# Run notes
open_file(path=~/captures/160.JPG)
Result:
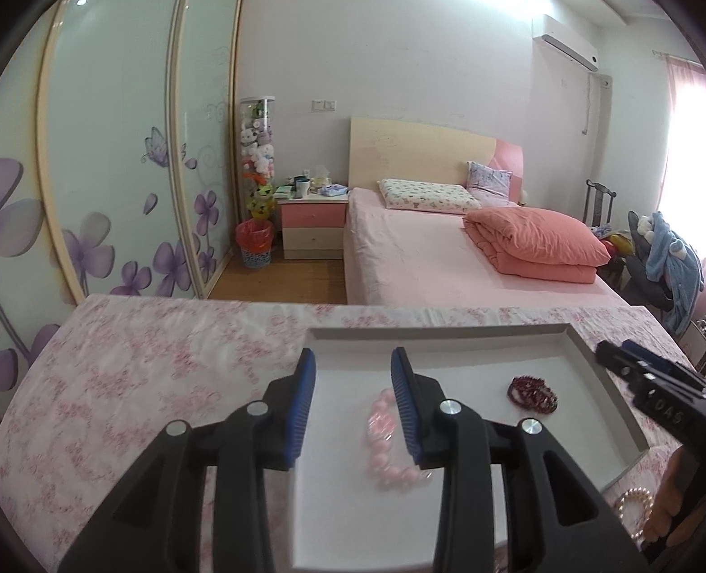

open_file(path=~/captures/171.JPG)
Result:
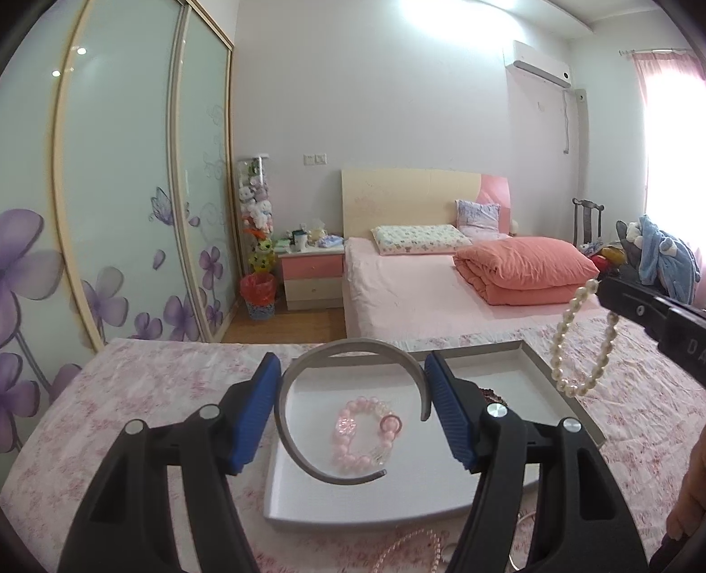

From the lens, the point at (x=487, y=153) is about 2.03 metres away.
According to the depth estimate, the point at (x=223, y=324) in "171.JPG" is 1.78 metres from the camera.
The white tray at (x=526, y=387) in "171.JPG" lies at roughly 0.29 metres from the camera.
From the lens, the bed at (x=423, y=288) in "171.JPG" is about 1.33 metres away.
